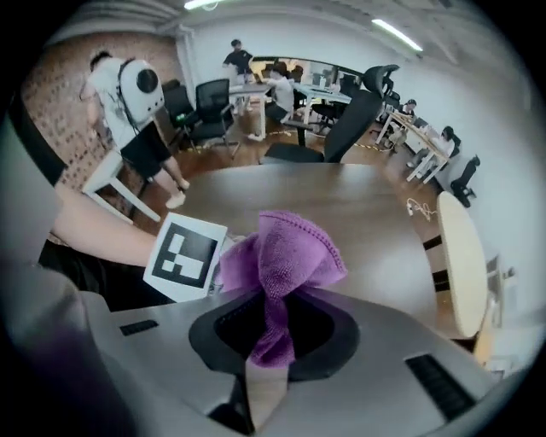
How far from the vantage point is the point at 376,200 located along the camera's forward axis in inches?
14.70

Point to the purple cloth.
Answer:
[285, 252]

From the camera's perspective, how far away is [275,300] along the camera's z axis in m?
0.08

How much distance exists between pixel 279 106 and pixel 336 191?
8.397 ft

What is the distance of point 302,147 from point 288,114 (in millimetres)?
1833

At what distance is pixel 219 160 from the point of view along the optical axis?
5.299ft

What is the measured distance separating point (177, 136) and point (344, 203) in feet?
10.05

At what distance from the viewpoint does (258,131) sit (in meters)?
1.99

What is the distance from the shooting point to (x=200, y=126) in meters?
1.27

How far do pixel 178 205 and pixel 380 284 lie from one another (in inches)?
70.41

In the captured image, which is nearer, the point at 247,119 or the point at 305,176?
the point at 305,176

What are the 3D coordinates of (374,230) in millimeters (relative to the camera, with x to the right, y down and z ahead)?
(284, 23, 324)

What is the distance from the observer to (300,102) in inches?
89.46

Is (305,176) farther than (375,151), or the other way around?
(375,151)

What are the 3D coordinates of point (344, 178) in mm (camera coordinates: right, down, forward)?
(237, -152, 410)

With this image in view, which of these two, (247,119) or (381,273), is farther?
(247,119)

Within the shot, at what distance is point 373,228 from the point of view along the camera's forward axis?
326 millimetres

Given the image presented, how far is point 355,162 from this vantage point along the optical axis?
1.66 meters
